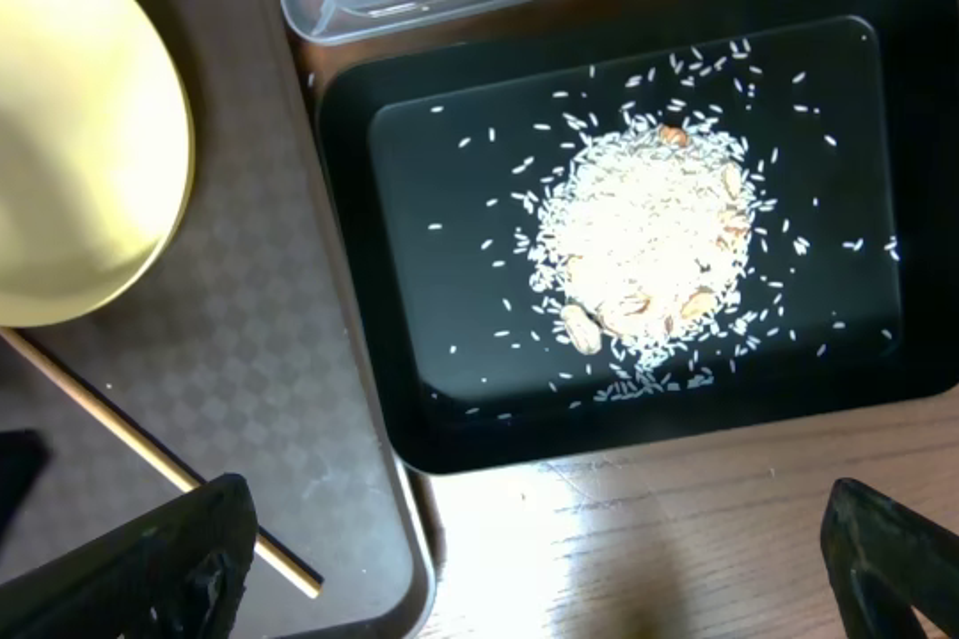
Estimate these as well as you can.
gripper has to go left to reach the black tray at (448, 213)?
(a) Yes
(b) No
(a)
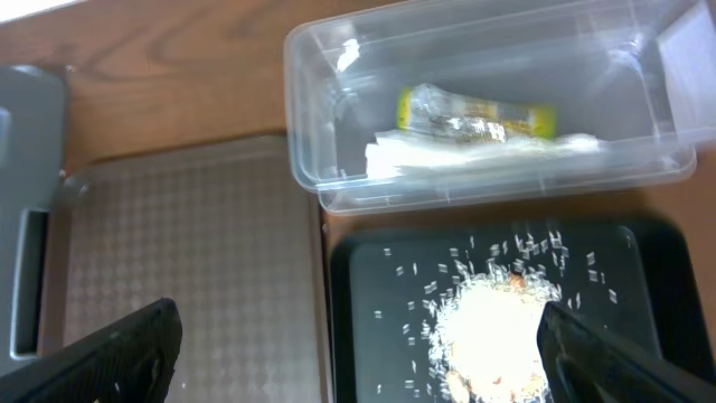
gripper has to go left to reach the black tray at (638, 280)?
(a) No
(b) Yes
(a)
